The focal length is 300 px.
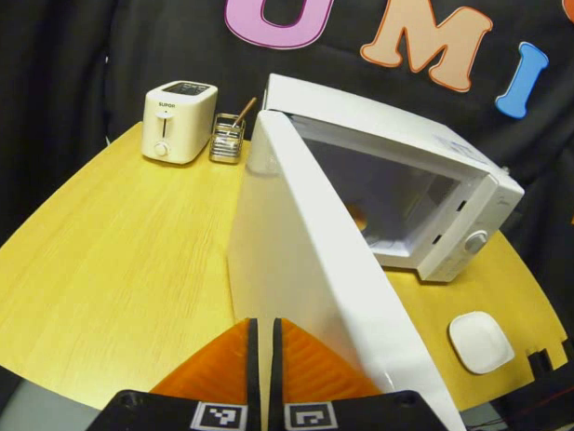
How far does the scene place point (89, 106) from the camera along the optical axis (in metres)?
0.654

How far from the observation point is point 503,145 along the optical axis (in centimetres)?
75.1

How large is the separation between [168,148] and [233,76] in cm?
34.3

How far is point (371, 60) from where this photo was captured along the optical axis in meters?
0.645

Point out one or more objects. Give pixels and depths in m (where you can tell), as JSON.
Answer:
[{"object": "small wire rack", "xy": [227, 138]}, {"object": "white microwave", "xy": [407, 136], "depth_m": 0.358}, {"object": "white plate", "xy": [479, 341], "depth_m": 0.392}, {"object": "cream toaster", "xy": [179, 122], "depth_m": 0.517}]

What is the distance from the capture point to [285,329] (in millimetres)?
133

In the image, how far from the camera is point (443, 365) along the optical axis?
0.350 metres

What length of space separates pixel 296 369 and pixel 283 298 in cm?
8.7

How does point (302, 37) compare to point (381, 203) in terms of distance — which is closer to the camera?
point (381, 203)

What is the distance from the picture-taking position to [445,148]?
0.371 m

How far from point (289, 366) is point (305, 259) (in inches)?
2.83

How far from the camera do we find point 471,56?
59.2 centimetres

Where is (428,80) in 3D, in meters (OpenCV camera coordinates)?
(0.392, -0.404, 0.663)

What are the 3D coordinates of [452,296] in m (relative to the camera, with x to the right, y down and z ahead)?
(0.315, 0.178, 0.483)

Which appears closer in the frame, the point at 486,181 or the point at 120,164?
the point at 486,181

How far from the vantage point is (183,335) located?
30.2 cm

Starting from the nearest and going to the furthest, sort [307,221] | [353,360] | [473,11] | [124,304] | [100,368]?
1. [353,360]
2. [307,221]
3. [100,368]
4. [124,304]
5. [473,11]

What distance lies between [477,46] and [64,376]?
1111 millimetres
